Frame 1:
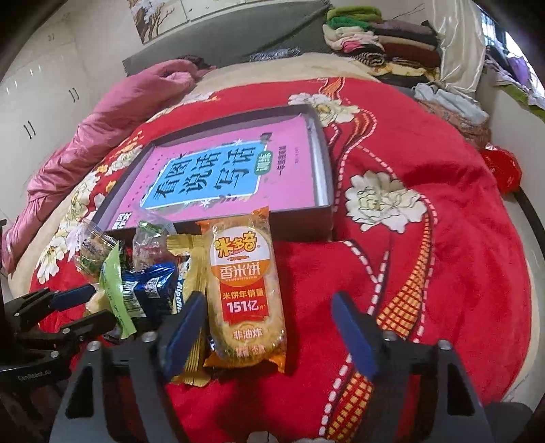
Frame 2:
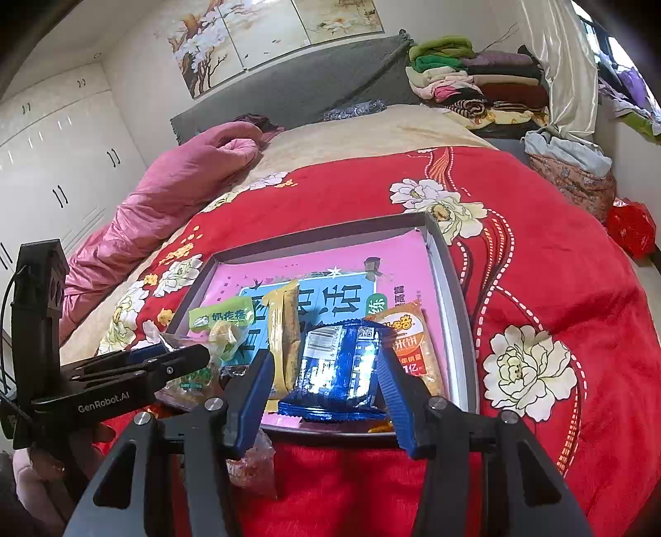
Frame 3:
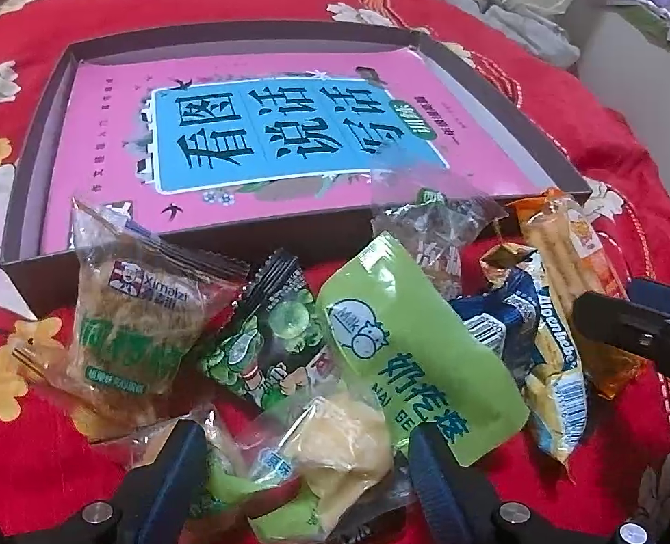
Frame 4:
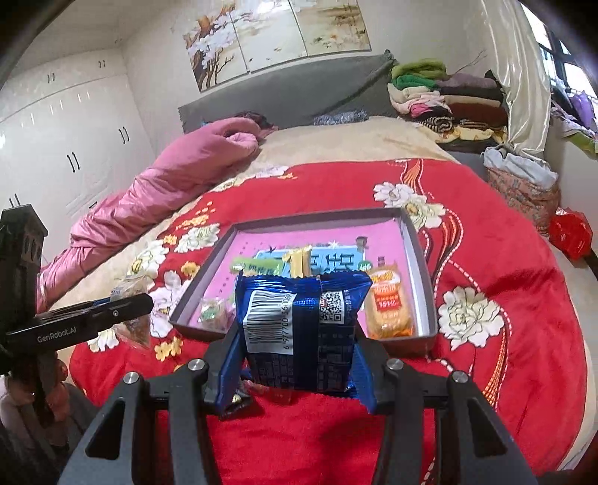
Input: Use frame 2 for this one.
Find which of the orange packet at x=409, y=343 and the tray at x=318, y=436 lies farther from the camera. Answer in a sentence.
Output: That's the orange packet.
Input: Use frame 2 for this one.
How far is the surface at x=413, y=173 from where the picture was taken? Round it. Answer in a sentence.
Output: It's roughly 16 inches from the lens.
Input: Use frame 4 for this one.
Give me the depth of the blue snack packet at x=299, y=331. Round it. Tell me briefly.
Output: Roughly 4 inches from the viewpoint.
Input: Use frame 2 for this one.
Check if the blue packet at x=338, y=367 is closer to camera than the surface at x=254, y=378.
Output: no
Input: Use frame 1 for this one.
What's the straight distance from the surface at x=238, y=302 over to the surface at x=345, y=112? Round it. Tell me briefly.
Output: roughly 13 inches
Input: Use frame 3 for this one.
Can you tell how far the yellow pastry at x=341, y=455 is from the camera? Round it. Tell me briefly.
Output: Roughly 4 inches.
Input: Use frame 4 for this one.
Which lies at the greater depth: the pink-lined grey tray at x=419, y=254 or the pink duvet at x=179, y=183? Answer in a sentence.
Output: The pink duvet is more distant.
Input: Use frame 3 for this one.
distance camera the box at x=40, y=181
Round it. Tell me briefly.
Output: Estimated at 7 inches.
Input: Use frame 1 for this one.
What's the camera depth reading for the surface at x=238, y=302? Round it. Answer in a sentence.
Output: That's 4 inches.
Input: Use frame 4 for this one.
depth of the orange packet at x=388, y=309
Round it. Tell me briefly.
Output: Approximately 8 inches.
